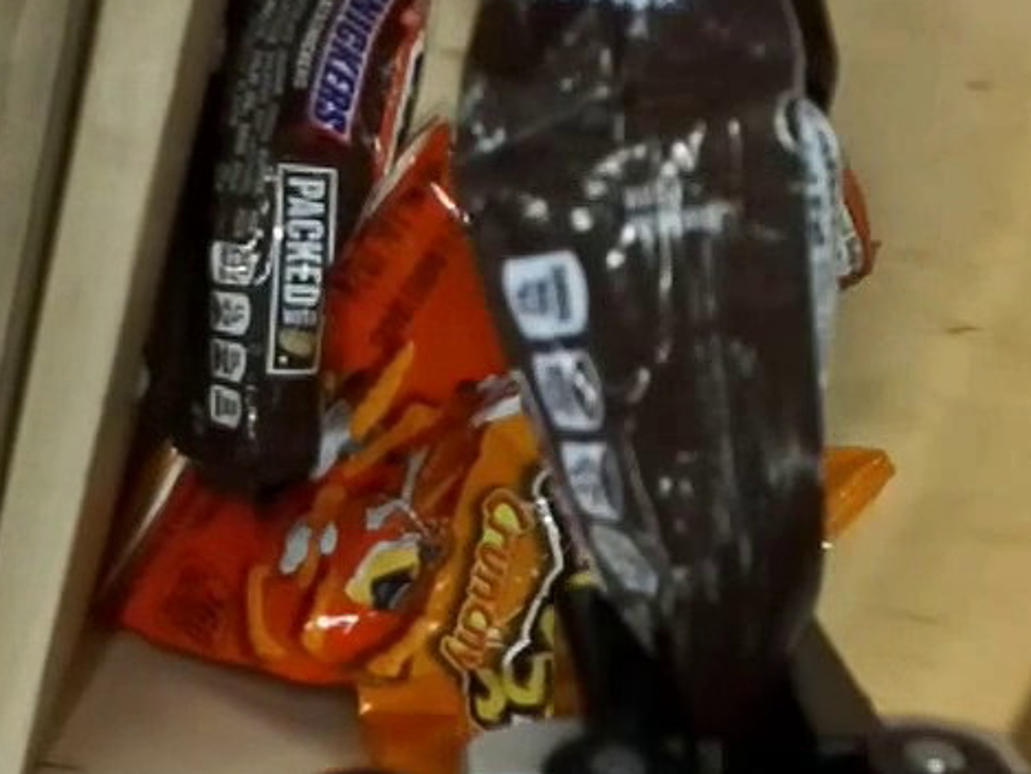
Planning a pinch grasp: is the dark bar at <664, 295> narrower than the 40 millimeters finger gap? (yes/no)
Yes.
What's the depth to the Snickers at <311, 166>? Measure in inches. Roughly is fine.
11 inches.
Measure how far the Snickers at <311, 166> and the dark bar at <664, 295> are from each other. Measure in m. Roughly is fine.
0.17 meters.
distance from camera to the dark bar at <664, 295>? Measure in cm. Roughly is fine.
13 centimeters.
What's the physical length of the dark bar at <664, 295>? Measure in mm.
54 millimeters.
